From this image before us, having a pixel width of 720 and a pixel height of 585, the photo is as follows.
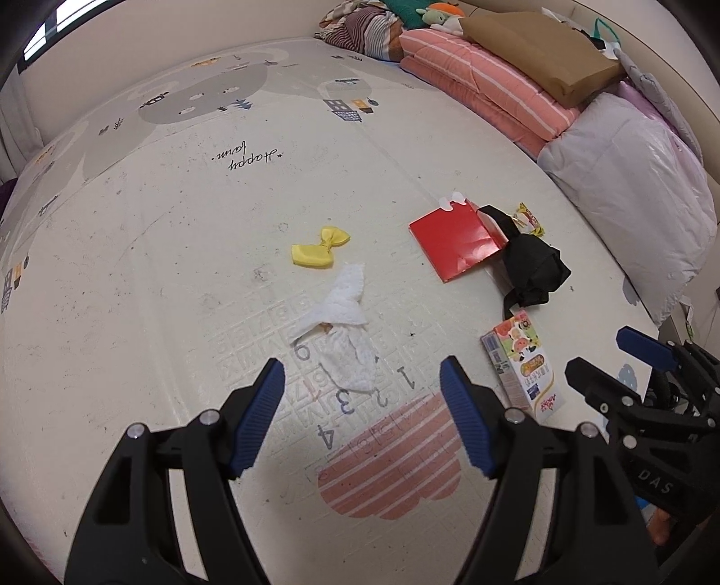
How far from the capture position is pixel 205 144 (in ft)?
1.209

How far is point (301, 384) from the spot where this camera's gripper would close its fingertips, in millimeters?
136

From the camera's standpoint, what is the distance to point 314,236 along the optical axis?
320mm

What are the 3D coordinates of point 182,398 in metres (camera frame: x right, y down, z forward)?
(-0.175, 0.103, 0.213)

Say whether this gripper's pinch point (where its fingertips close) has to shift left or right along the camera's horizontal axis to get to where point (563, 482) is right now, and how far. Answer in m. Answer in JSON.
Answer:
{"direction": "right", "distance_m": 0.064}

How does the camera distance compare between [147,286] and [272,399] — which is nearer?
[272,399]

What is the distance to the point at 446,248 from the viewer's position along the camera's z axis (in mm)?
321

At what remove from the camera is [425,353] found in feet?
0.904

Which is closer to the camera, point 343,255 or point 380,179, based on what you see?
point 343,255

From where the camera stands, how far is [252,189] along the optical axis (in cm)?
34.1

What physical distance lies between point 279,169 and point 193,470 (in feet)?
1.291

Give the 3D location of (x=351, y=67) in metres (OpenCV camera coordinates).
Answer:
(-0.032, -0.694, 0.646)

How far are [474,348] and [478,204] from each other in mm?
238

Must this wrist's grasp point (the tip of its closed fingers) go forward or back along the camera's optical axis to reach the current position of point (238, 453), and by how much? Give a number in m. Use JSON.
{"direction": "back", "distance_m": 0.065}

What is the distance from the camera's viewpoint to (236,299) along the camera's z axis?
0.270 m

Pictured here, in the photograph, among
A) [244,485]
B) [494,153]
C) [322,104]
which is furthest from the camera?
[494,153]

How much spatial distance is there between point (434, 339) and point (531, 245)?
161mm

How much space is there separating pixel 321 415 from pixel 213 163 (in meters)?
0.391

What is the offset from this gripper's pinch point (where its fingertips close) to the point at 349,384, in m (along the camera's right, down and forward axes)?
(-0.011, 0.049, 0.111)

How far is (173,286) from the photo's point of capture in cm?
26.2

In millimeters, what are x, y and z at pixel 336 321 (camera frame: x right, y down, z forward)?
(-23, 27, 253)

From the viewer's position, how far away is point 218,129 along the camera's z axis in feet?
1.273

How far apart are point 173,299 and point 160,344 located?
0.173 ft

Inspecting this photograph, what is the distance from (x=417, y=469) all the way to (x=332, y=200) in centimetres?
33.1

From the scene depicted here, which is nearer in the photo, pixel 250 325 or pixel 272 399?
pixel 272 399

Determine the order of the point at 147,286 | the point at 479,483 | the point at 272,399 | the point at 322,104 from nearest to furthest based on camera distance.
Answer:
the point at 272,399 → the point at 479,483 → the point at 147,286 → the point at 322,104

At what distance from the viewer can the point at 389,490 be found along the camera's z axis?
0.208m
